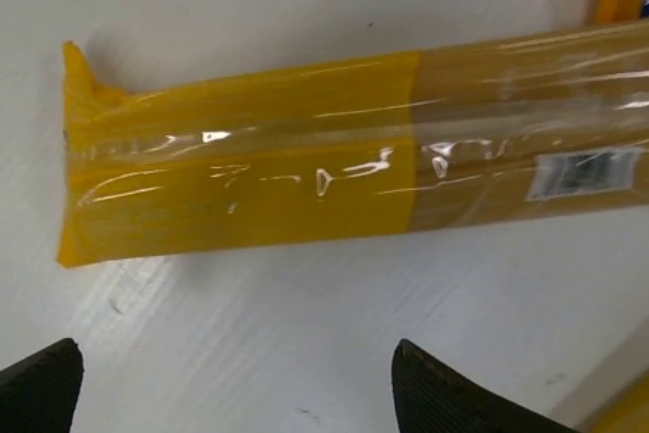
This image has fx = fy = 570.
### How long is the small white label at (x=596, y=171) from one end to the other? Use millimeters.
Maybe 37 millimeters.

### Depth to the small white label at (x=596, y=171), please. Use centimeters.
21.1 centimeters from the camera.

